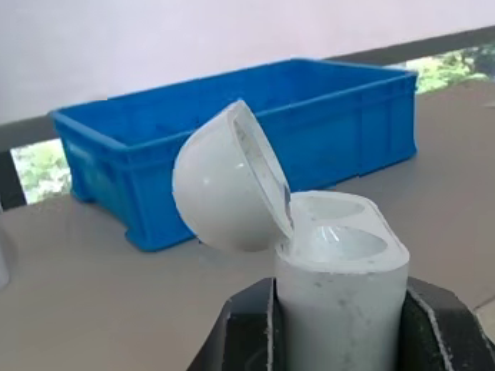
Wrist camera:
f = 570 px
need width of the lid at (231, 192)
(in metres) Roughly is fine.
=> 0.02
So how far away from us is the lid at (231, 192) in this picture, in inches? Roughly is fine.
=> 3
